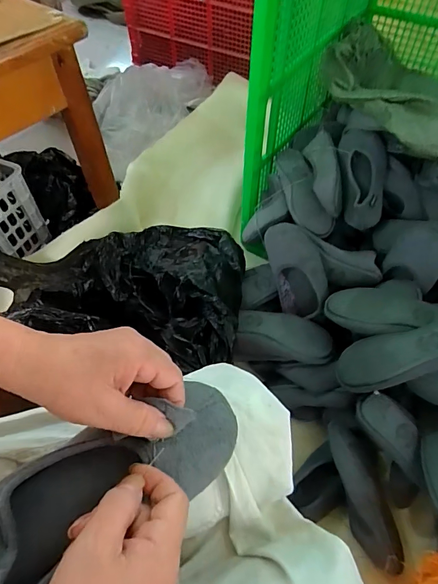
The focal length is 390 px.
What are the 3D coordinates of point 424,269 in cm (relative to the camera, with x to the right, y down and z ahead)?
(38.9, -4.2, 74.1)

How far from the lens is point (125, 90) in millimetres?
1296

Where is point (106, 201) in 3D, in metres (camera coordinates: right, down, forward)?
(-0.243, -0.196, 0.847)

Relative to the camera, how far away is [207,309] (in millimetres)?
691

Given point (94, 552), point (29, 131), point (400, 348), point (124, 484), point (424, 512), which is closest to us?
point (94, 552)

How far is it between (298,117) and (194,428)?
0.854m

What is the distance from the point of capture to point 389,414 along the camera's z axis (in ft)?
2.147

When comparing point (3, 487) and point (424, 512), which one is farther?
point (424, 512)

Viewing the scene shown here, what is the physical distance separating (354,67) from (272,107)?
10.37 inches

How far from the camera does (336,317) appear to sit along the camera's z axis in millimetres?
707

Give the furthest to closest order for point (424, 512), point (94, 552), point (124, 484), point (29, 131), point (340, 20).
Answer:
point (29, 131), point (340, 20), point (424, 512), point (124, 484), point (94, 552)

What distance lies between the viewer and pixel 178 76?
140.5 cm

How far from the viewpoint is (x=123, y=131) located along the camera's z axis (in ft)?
4.059

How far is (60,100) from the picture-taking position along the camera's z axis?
2.044 feet

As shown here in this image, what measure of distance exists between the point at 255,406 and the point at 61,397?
180 mm

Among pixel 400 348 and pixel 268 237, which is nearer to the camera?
pixel 400 348

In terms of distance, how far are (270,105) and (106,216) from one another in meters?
0.413

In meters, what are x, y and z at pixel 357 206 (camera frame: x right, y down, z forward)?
(0.264, -0.163, 0.744)

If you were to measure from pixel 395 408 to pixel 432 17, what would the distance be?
3.057 feet

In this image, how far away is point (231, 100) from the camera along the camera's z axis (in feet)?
4.462

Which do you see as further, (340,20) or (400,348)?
(340,20)

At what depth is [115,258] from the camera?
748 millimetres

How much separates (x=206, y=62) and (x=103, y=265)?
107.9 cm
